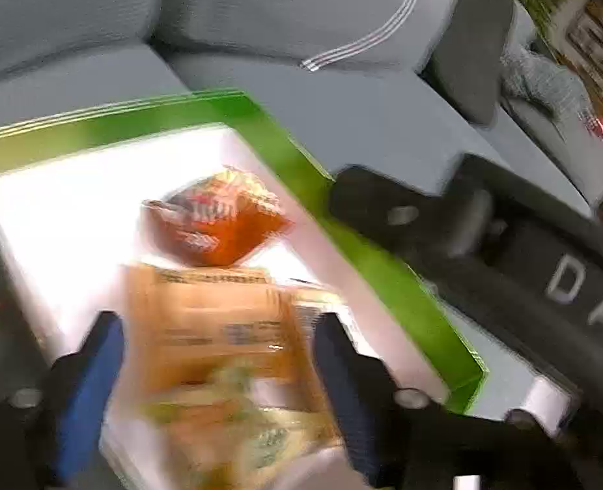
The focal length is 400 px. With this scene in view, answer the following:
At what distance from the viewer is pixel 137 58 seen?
39.7 centimetres

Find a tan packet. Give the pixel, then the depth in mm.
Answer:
[217,322], 215 mm

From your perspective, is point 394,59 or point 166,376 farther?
point 394,59

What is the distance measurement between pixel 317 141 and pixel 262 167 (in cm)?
16.1

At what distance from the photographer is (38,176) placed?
203mm

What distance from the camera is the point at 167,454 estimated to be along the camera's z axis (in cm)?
17.5

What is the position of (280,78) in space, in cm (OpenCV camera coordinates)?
(-2.2, -22.2, 50.4)

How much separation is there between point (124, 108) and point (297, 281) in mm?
170

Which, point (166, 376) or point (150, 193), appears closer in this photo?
point (166, 376)

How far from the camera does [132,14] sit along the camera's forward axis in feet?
1.192

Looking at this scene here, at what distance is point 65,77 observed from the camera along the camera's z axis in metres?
0.323

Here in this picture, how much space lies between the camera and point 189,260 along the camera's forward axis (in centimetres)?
25.0

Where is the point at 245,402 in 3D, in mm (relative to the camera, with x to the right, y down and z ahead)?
(-25, 79, 189)

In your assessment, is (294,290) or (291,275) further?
(291,275)

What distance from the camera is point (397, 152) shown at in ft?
1.734

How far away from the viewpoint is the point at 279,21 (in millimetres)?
461

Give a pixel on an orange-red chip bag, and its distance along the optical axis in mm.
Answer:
[217,224], 246 mm

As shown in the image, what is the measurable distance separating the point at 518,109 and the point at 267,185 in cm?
119.6

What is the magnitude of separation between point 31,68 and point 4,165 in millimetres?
212

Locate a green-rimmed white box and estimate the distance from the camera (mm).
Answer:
(119, 123), 227 mm

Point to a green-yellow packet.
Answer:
(243,446)
